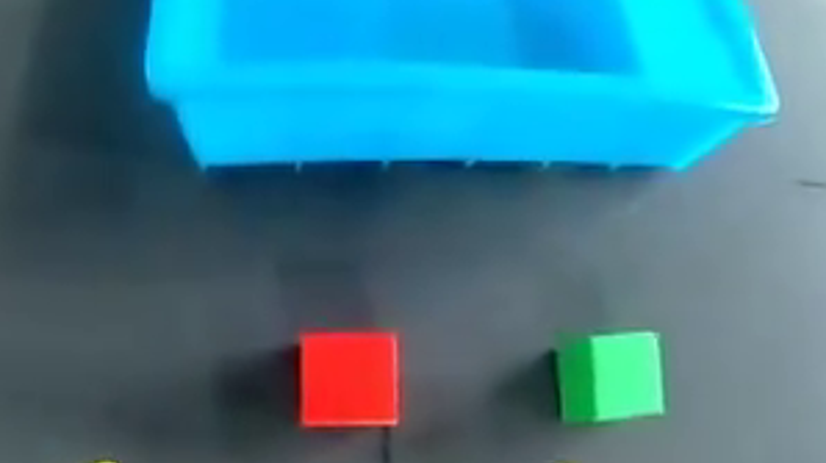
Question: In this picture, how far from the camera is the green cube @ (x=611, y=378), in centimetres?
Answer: 18.1 cm

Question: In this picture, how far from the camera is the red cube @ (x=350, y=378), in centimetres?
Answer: 18.1 cm

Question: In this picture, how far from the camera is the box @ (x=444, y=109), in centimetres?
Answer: 18.5 cm

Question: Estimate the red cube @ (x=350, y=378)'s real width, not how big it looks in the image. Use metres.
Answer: 0.032 m

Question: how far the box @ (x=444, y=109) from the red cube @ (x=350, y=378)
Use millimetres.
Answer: 92 mm

